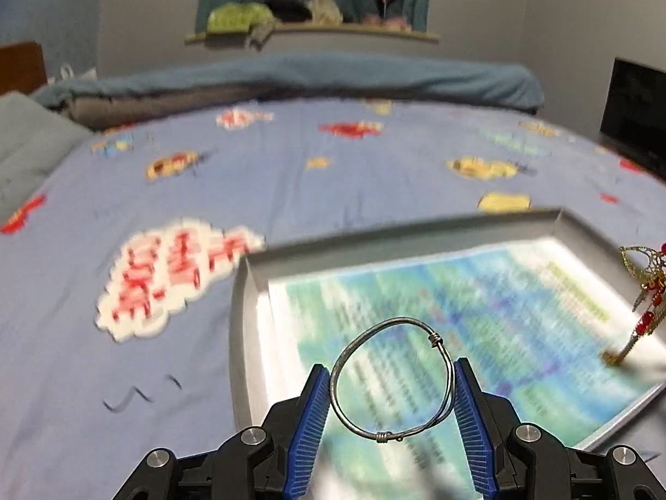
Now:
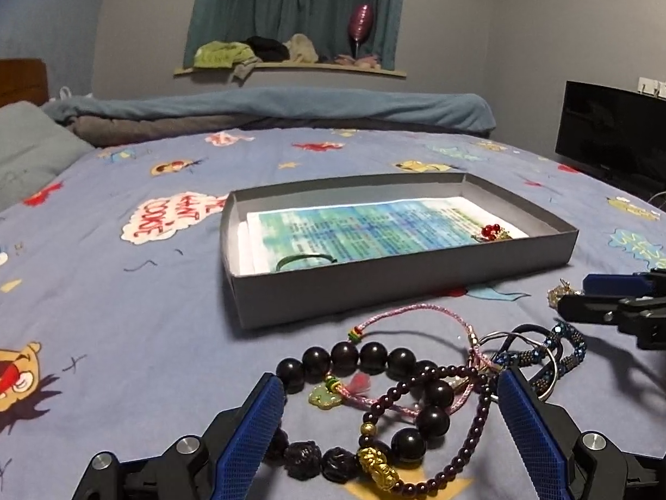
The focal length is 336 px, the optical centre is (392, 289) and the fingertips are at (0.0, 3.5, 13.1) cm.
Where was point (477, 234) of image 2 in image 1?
[587, 321]
